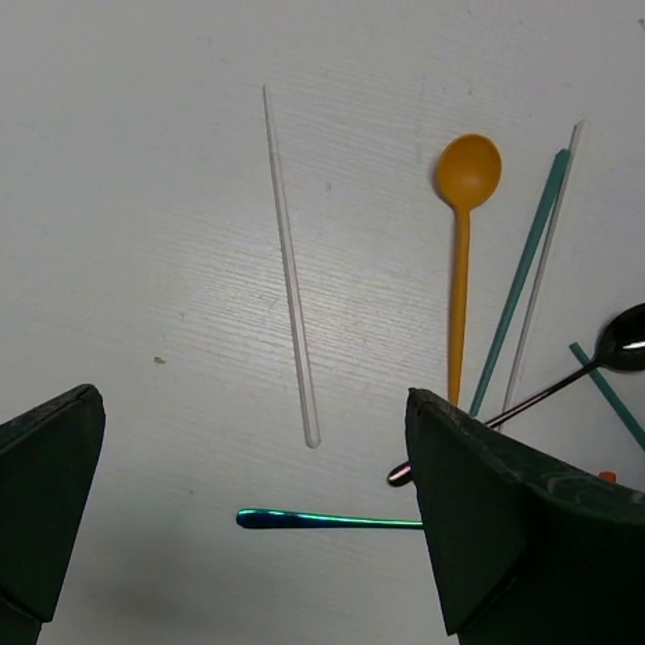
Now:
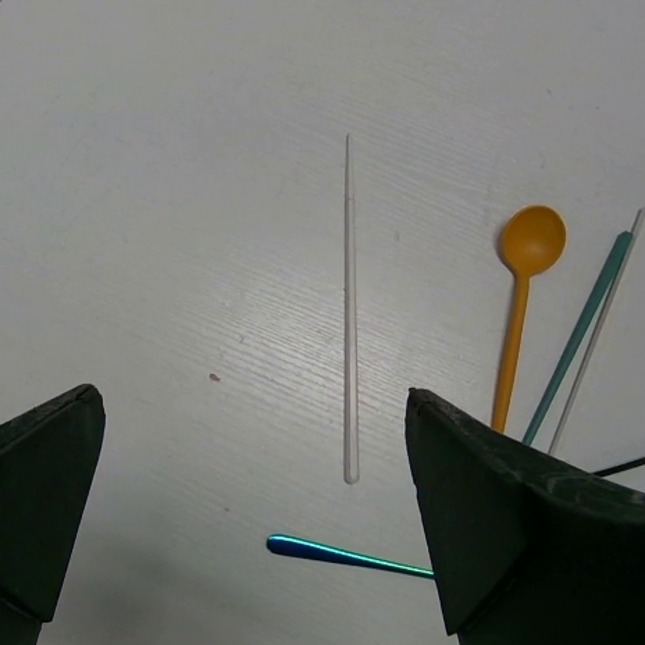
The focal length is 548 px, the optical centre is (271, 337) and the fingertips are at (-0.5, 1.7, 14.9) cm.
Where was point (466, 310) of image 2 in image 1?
[409, 254]
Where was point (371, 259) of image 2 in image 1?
[305, 214]
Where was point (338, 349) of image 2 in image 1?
[283, 312]
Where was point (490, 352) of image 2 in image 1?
[438, 293]
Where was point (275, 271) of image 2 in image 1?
[207, 241]
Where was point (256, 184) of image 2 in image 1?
[174, 151]
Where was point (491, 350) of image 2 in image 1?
[439, 291]
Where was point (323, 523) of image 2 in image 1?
[290, 491]
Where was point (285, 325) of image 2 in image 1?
[225, 296]
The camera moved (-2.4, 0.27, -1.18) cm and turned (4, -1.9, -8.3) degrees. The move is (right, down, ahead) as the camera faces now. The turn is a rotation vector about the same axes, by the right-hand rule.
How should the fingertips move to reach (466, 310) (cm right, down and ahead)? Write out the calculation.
Same point in image 1: (409, 254)
Lens distortion: small
Without the rotation = (409, 254) rotated by (-4, 1.9, 8.3) degrees = (435, 314)
Disparity in x = 435 - 466 = -31 px
Pixels from centre = 435 - 271 = 164 px
Depth = (focal length * move right - pixels from centre * move ahead) / disparity = (548 * (-2.4) - 164 * (-1.18)) / (-31) = (-1315.2 - (-193.52)) / (-31) = -1121.68 / (-31) = 36.2 cm
Right of the camera = (x - centre x) * depth / focal length = (466 - 271) * 36.2 / 548 = 12.9 cm
Down from the camera = (y - centre y) * depth / focal length = (310 - 337) * 36.2 / 548 = -1.8 cm
From the fingertips = (right, down, depth) - fingertips = (12.9, -1.8, 36.2) - (-0.5, 1.7, 14.9) = (13.4, -3.5, 21.3) cm
If I closed now, would that point be between the fingertips? no
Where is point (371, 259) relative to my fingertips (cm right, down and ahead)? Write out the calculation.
Same point in image 1: (305, 214)
Lens distortion: small
Without the rotation = (305, 214) rotated by (-4, 1.9, 8.3) degrees = (337, 261)
Disparity in x = 337 - 371 = -34 px
Pixels from centre = 337 - 271 = 66 px
Depth = (focal length * move right - pixels from centre * move ahead) / disparity = (548 * (-2.4) - 66 * (-1.18)) / (-34) = (-1315.2 - (-77.88)) / (-34) = -1237.32 / (-34) = 36.4 cm
Right of the camera = (x - centre x) * depth / focal length = (371 - 271) * 36.4 / 548 = 6.6 cm
Down from the camera = (y - centre y) * depth / focal length = (259 - 337) * 36.4 / 548 = -5.2 cm
From the fingertips = (right, down, depth) - fingertips = (6.6, -5.2, 36.4) - (-0.5, 1.7, 14.9) = (7.1, -6.9, 21.5) cm
If I closed now, would that point be between the fingertips? no
